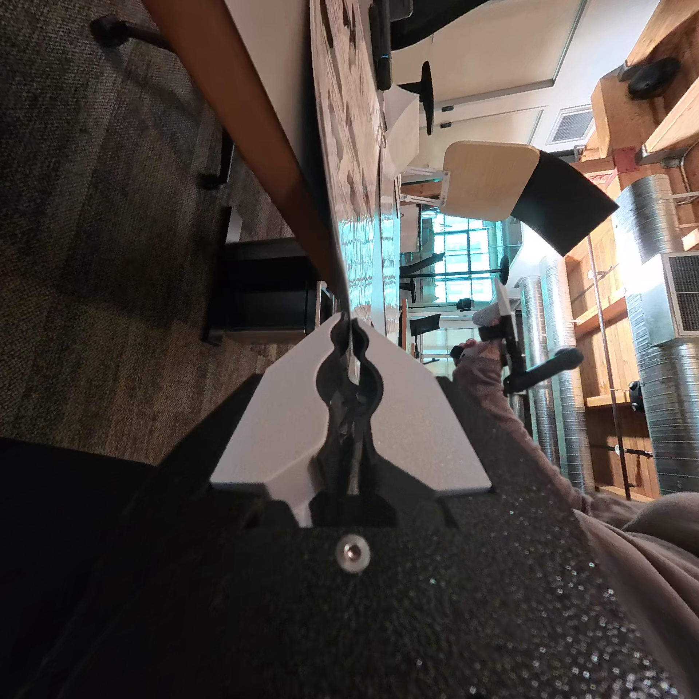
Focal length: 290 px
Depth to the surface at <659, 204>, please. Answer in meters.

The surface at <659, 204> sits about 2.498 m away.

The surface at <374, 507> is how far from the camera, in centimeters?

About 28.1 cm from the camera.

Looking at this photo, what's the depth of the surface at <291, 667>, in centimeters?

Approximately 3.9 cm.

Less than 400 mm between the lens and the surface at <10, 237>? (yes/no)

No.

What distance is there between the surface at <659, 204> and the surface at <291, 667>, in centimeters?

Roughly 383.5 cm.

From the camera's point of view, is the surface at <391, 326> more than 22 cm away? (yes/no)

Yes.

